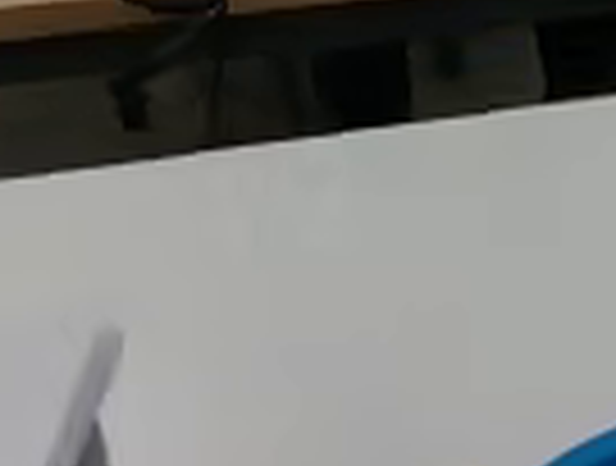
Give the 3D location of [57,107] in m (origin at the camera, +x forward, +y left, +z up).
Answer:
(2.421, 0.436, 0.219)

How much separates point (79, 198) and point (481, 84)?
1.676 m

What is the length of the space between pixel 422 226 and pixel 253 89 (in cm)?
179.8

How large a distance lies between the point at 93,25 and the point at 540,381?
0.676 metres

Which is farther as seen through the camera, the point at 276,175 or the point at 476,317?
the point at 276,175

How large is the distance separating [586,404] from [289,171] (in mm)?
198

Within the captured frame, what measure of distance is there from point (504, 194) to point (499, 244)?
0.037 m

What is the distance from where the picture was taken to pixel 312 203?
577mm

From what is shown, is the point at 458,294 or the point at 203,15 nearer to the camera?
the point at 458,294

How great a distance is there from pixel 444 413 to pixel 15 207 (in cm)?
23.7

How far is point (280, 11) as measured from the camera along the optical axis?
105.7 centimetres

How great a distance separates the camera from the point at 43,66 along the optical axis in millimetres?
1091

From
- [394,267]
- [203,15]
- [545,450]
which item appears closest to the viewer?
[545,450]

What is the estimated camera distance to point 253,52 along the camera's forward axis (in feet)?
3.538

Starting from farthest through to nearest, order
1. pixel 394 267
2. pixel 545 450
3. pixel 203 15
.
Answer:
pixel 203 15 → pixel 394 267 → pixel 545 450

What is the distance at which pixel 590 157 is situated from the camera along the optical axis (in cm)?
57.9

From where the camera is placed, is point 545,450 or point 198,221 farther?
point 198,221

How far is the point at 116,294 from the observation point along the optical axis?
54.1 centimetres

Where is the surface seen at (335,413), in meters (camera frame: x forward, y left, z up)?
(0.464, -0.009, -0.061)

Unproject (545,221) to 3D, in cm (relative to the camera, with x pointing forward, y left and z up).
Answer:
(54.3, -9.4, 0.5)

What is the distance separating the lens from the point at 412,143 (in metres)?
0.607

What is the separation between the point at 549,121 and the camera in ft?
1.996

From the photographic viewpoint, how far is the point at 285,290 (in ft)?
1.734
